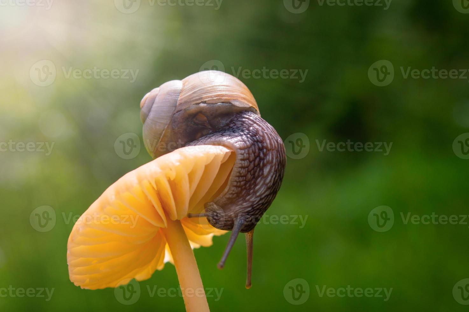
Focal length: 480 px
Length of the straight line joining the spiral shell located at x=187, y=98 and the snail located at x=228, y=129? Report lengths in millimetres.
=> 9mm.
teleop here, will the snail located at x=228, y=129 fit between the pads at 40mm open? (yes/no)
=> Yes.
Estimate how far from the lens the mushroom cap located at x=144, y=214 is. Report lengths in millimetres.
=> 72mm.
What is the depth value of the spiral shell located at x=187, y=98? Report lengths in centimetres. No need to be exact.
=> 8cm.
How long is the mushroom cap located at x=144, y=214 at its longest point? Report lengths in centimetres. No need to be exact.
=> 3cm.
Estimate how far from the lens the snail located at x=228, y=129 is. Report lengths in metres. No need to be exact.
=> 0.08m.
